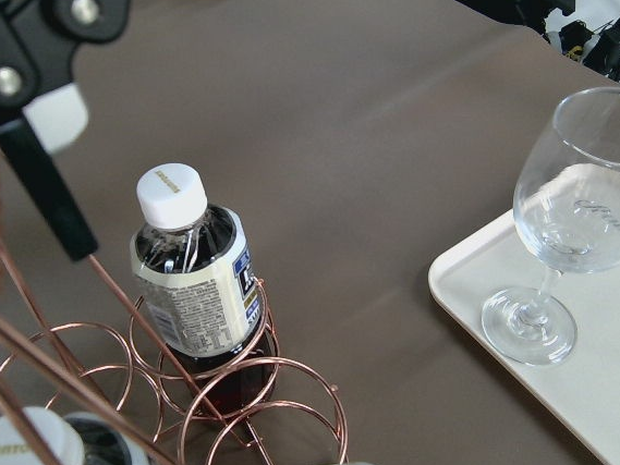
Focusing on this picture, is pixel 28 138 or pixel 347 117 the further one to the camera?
pixel 347 117

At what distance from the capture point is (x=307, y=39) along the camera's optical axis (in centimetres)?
70.9

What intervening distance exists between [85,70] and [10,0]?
70.7 centimetres

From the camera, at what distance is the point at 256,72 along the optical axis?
26.30 inches

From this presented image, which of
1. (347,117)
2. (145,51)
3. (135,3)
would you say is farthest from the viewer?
(135,3)

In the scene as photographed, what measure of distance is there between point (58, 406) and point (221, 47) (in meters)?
0.522

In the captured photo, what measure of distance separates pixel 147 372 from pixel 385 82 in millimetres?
440

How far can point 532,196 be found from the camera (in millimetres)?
277

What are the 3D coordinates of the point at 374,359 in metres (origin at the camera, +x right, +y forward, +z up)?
(0.050, 0.396, -0.100)

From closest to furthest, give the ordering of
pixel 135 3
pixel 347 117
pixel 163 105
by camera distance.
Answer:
pixel 347 117 → pixel 163 105 → pixel 135 3

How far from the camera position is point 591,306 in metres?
0.406

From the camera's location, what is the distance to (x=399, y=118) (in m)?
0.580

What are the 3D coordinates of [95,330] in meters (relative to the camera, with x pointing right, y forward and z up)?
(-0.188, 0.436, -0.086)

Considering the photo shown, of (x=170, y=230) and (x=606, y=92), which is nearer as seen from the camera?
(x=170, y=230)

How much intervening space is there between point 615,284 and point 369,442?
0.241m

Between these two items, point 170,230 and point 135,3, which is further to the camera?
point 135,3

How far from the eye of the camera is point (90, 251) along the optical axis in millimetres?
112

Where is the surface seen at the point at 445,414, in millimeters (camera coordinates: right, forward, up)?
(97, 364, -131)

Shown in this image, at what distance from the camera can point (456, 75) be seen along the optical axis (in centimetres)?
62.0

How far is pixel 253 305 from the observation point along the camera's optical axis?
0.932 feet

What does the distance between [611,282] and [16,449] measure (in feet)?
1.412

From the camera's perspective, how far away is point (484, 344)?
1.276 feet

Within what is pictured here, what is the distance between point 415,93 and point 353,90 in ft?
0.244
